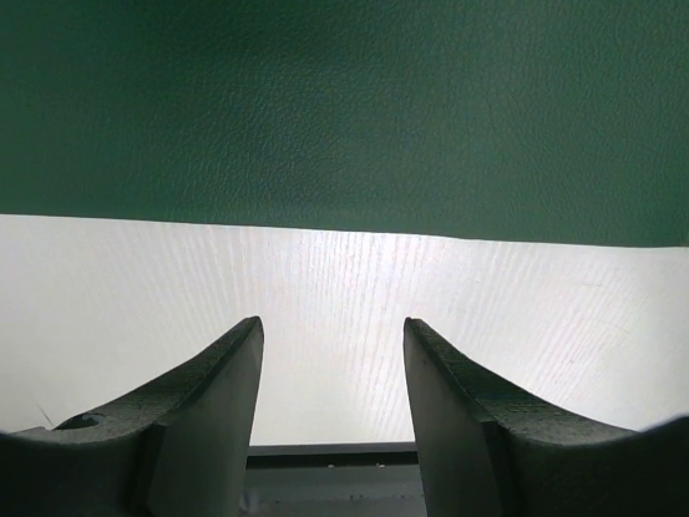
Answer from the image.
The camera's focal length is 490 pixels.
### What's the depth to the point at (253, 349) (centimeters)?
13.1 cm

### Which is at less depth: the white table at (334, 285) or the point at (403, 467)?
the white table at (334, 285)

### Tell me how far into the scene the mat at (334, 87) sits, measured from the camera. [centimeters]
16.0 cm

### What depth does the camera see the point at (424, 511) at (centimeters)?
43.0 cm

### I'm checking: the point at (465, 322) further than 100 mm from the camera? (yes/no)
yes

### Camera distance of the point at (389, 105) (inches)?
6.5 in

